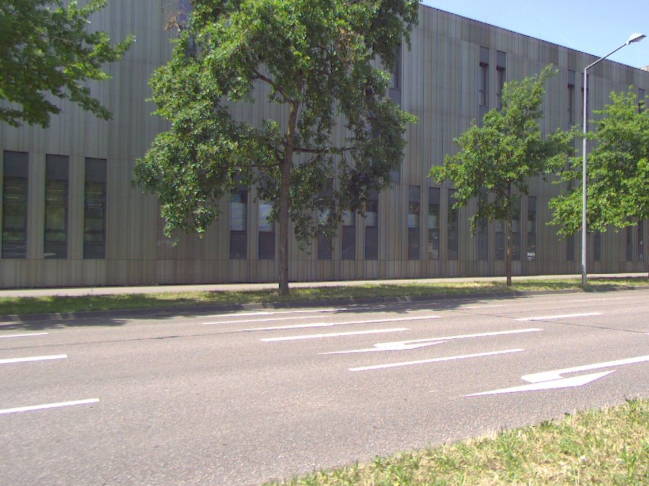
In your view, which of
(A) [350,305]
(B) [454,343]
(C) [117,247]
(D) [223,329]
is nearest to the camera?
(B) [454,343]

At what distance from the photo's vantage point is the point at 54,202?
69.8 ft

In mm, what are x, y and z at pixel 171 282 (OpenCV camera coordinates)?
(-5766, 1440, 21799)

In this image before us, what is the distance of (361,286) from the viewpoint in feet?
66.3

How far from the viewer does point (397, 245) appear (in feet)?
93.5

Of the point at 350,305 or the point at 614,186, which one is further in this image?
the point at 614,186

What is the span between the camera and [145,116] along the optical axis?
888 inches

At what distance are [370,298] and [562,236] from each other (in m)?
21.9

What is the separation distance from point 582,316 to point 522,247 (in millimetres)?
22061

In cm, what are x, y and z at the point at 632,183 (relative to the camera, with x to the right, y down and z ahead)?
(1411, -260, 2539)

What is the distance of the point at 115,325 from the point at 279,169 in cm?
1113

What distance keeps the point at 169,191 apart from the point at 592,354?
38.0 feet

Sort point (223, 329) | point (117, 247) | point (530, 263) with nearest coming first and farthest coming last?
point (223, 329), point (117, 247), point (530, 263)

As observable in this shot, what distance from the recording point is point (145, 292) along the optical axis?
17859 mm

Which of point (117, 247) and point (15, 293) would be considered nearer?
point (15, 293)

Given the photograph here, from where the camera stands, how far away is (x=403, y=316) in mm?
12339

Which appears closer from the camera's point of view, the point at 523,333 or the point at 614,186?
the point at 523,333

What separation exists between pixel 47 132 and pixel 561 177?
92.4ft

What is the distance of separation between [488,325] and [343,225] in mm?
16810

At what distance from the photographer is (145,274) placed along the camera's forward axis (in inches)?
888

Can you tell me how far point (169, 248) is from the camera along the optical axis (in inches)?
905

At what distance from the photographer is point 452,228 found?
30.3 metres

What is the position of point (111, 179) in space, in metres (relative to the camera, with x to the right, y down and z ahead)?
(-8.10, -2.32, 21.95)
